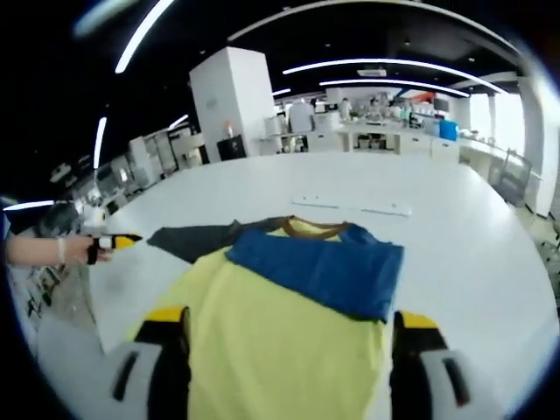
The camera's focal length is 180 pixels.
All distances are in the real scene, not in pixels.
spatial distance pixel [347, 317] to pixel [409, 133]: 92 inches.
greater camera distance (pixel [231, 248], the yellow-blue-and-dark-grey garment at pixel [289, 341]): Pixel [231, 248].
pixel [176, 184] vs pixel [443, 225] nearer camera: Pixel [443, 225].
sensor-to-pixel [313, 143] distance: 89 inches.
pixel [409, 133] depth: 65 inches.
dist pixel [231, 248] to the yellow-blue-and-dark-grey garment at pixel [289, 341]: 9 inches.
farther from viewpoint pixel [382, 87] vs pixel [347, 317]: Pixel [382, 87].
